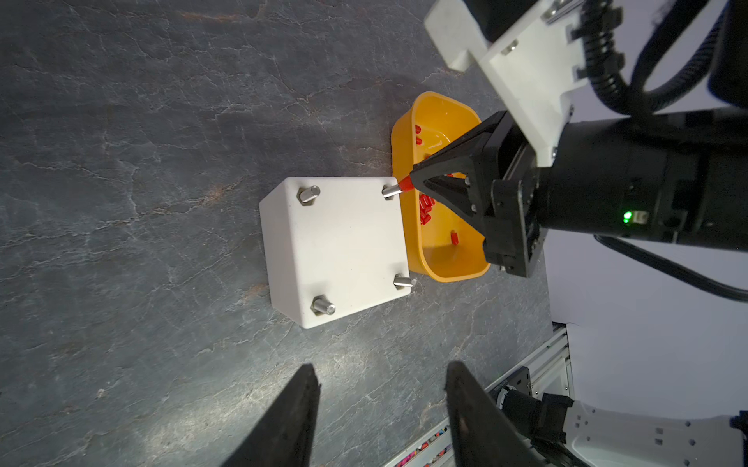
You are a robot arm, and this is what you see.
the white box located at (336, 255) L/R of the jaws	left
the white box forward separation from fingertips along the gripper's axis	117 mm
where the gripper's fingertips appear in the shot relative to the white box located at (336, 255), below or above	below
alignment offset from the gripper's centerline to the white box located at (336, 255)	left 33 mm and down 24 mm
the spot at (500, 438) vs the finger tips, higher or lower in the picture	lower
